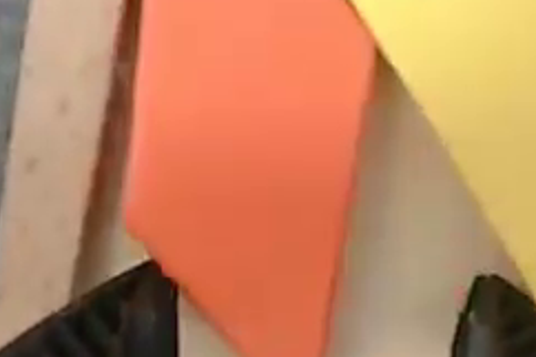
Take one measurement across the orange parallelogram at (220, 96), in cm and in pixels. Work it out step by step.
Physical size: about 2.7 cm
Endpoints: (134, 89), (366, 110)
Size in the image = sqrt((366 - 134)^2 + (110 - 89)^2) = 233 px
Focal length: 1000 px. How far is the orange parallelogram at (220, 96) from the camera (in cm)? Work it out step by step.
Depth = focal length * physical size / size in the image = 1000 * 2.7 / 233 = 11.6 cm
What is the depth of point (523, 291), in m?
0.123
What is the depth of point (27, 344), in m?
0.104
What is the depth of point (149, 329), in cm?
11.1
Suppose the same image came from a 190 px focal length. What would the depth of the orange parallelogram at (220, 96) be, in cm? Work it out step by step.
Depth = focal length * physical size / size in the image = 190 * 2.7 / 233 = 2.2 cm
